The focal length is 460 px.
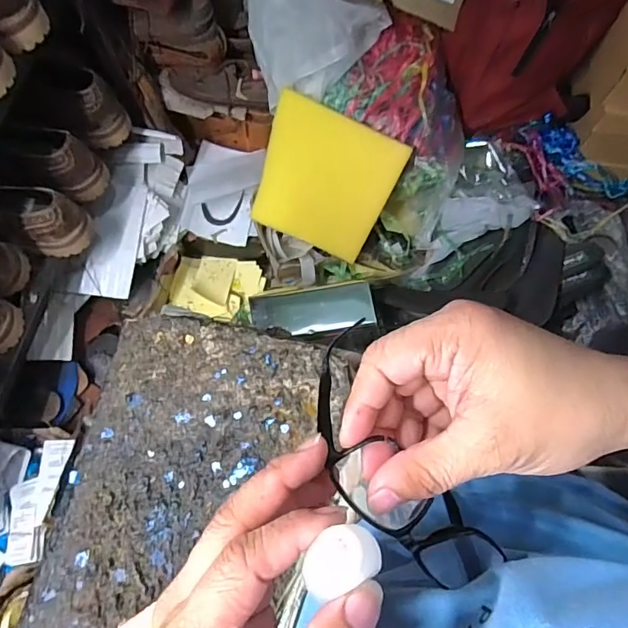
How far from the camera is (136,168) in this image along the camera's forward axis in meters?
0.875

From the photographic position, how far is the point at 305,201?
33.71 inches

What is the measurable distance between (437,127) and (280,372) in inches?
22.55

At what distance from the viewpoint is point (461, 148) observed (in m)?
0.822

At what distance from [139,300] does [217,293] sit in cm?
16.6

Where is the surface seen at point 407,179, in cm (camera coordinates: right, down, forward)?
(16.7, -24.2, 82.9)

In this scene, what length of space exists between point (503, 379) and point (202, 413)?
32.1 cm

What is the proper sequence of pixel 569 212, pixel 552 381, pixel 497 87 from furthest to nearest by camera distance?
pixel 569 212
pixel 497 87
pixel 552 381

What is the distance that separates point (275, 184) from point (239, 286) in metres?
0.266

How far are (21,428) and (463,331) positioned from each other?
2.712 feet

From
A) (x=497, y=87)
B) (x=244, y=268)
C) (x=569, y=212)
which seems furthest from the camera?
(x=244, y=268)

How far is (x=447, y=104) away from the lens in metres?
0.822

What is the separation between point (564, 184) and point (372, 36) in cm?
45.1

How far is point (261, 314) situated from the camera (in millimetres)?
851

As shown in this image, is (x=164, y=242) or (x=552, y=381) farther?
(x=164, y=242)

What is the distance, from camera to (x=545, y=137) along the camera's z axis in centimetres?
83.6

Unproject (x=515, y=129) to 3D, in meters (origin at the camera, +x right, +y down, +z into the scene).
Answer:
(0.375, -0.342, 0.858)

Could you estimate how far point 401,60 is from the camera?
78.2 cm

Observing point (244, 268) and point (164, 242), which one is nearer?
point (164, 242)

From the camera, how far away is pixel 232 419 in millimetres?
437

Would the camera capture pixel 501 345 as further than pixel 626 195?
No

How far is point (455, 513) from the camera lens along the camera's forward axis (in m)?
0.312

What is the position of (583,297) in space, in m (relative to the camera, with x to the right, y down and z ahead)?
(0.498, -0.030, 0.853)
